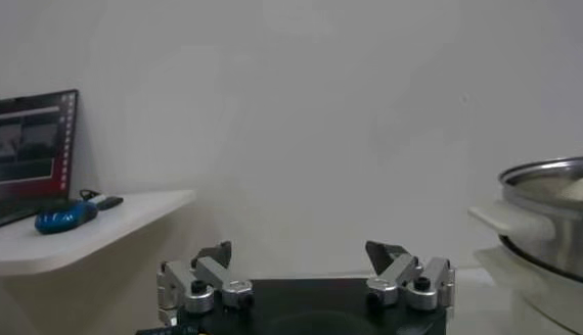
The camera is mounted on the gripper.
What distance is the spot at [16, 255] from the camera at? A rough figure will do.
Roughly 35 centimetres.

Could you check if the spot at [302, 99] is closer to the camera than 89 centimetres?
Yes.

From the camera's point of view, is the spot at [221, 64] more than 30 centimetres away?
Yes.

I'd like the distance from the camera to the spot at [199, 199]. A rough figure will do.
It's roughly 71 centimetres from the lens.

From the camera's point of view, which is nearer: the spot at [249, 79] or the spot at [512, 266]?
The spot at [512, 266] is nearer the lens.

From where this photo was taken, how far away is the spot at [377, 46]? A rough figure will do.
Maybe 63 centimetres.

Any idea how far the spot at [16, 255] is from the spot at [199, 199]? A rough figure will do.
Somewhere around 38 centimetres.

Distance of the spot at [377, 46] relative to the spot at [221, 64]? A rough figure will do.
Looks like 30 centimetres.

